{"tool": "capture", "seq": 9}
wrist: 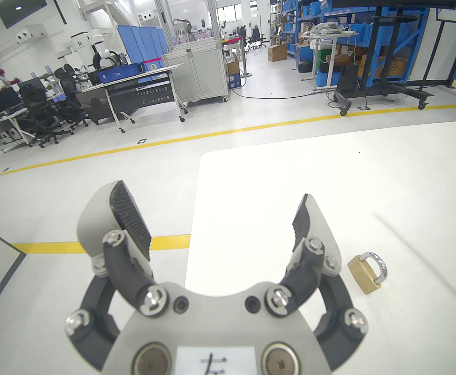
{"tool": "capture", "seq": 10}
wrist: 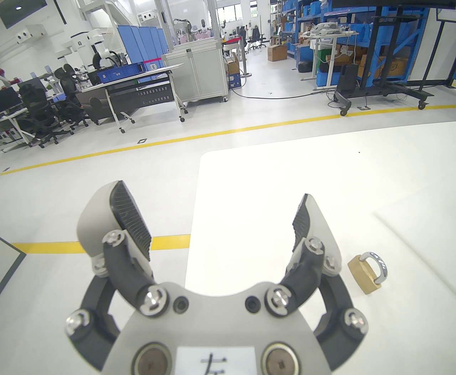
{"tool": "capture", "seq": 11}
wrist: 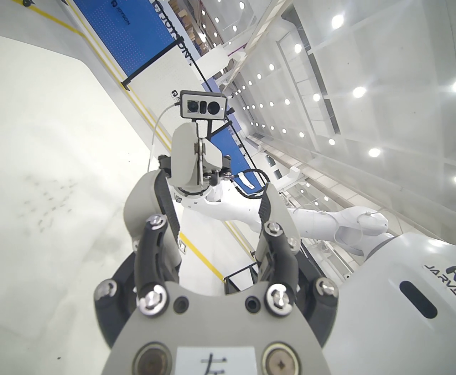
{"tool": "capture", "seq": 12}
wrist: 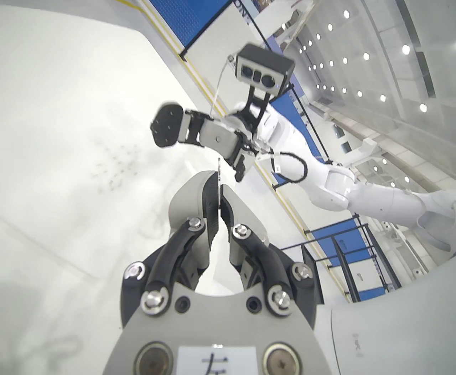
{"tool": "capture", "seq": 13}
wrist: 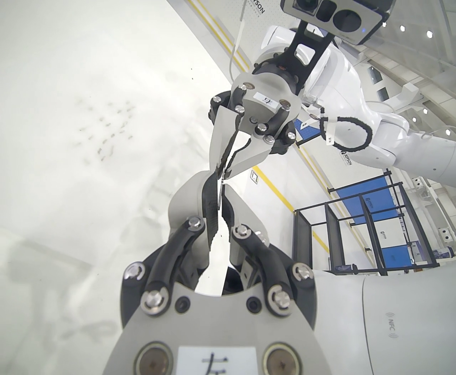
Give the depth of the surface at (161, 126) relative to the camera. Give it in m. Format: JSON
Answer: {"value_m": 0.29}
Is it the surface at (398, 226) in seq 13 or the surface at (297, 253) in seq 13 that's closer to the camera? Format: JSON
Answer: {"value": "surface at (297, 253) in seq 13"}
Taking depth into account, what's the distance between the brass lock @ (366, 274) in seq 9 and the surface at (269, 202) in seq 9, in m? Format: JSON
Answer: {"value_m": 0.19}
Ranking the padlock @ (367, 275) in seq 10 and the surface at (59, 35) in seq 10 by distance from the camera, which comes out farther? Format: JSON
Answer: {"value": "surface at (59, 35) in seq 10"}
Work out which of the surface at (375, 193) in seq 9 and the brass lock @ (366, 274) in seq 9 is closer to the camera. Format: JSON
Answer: {"value": "brass lock @ (366, 274) in seq 9"}
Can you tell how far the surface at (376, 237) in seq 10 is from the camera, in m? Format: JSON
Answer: {"value_m": 0.27}
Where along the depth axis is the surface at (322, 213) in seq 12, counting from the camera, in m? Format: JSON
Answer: {"value_m": 4.14}
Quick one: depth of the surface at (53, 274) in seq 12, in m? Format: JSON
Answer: {"value_m": 0.17}
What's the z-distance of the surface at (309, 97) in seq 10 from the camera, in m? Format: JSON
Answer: {"value_m": 2.59}
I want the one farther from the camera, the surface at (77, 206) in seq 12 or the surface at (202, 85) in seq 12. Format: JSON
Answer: {"value": "surface at (202, 85) in seq 12"}
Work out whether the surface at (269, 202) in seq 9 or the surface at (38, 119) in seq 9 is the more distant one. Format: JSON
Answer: {"value": "surface at (38, 119) in seq 9"}
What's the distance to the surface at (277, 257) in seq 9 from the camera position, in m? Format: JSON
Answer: {"value_m": 0.28}
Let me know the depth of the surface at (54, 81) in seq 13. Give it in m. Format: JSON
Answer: {"value_m": 0.19}
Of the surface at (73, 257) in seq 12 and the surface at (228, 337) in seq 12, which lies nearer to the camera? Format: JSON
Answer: {"value": "surface at (228, 337) in seq 12"}
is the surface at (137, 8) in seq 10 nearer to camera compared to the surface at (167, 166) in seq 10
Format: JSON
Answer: {"value": false}
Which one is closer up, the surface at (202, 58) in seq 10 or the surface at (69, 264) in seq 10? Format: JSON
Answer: {"value": "surface at (69, 264) in seq 10"}
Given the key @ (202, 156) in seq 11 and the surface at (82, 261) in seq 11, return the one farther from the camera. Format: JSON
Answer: {"value": "surface at (82, 261) in seq 11"}
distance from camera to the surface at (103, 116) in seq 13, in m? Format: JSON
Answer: {"value_m": 0.22}
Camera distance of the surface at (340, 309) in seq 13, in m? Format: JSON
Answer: {"value_m": 0.30}
